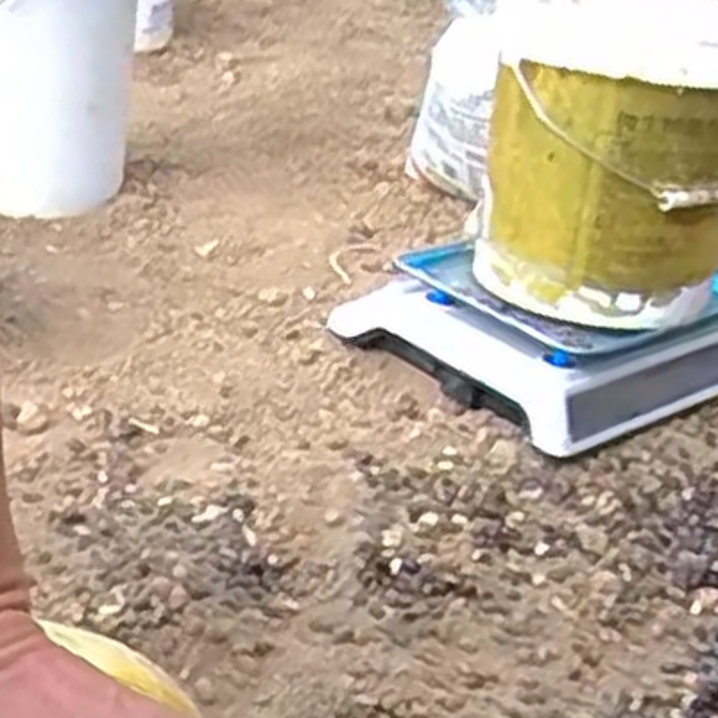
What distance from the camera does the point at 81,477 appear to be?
101.6cm

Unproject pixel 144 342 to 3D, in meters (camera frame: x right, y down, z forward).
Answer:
(-0.231, -0.017, 1.304)

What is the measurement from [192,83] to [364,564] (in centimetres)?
171.9

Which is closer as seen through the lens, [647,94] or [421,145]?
[647,94]

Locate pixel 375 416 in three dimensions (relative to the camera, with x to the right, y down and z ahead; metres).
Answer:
(0.016, 0.058, 1.222)

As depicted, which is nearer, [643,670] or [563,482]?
[643,670]

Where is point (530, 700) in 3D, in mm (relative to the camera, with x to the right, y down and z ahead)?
(116, 231, 824)

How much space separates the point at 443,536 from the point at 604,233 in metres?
0.33

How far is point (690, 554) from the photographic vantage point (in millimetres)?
1033

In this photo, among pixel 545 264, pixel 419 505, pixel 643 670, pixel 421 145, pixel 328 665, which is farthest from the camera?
pixel 421 145

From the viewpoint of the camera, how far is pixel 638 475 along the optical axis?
114.5 cm

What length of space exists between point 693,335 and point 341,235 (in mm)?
612

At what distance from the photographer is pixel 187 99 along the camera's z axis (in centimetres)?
237.8

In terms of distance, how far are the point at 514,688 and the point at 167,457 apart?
15.59 inches

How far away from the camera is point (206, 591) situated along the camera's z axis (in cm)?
84.8

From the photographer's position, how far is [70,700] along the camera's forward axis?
0.37 meters

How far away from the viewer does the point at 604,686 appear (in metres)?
0.87

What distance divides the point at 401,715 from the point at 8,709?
46.2 centimetres

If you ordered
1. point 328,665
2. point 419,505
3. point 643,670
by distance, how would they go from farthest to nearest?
point 419,505 > point 643,670 > point 328,665

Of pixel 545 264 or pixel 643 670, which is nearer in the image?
pixel 643 670

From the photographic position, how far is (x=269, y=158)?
76.19 inches

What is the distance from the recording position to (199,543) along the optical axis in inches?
36.65

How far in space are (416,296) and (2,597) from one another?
35.75 inches
